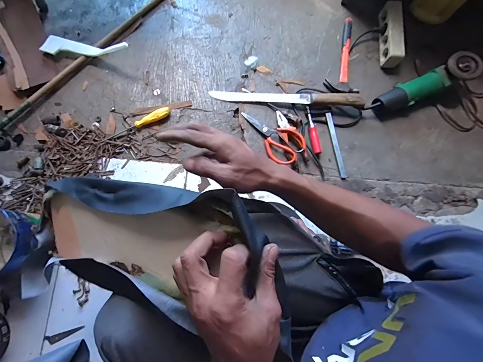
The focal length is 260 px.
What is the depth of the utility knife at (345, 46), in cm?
81.1
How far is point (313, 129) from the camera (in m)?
0.754
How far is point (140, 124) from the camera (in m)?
0.756
